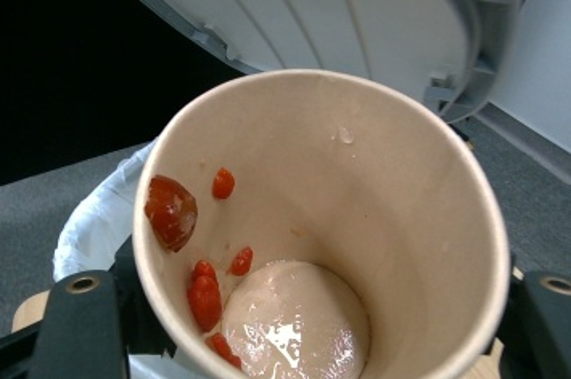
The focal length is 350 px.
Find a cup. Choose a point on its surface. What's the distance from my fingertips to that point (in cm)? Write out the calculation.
Where the fingertips would meet: pixel (295, 213), depth ≈ 11.2 cm
Cup: pixel (362, 198), depth ≈ 13.7 cm
Ahead = object depth - fingertip depth = 13.7 - 11.2 = 2.5 cm
Right of the fingertips ≈ 2.8 cm
Down from the fingertips ≈ -0.4 cm
Total distance = √(ahead² + right² + down²) = √(2.5² + 2.8² + (-0.4)²) = 3.8 cm
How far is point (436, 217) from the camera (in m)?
0.094
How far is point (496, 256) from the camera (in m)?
0.071
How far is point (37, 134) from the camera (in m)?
1.120
